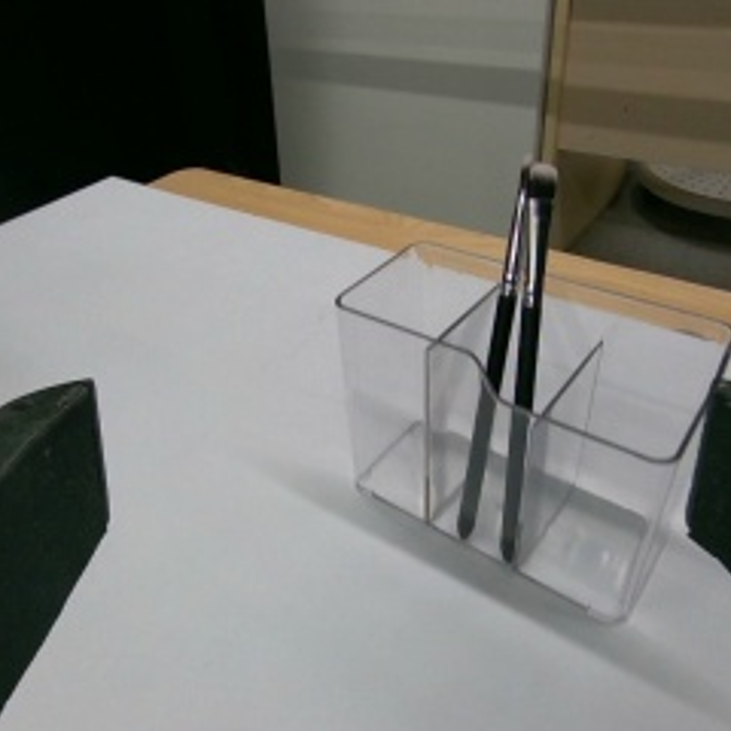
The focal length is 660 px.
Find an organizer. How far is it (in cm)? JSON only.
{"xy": [635, 354], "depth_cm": 23.9}
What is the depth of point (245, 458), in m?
0.330
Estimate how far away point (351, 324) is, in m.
0.248
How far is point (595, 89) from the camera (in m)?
1.332
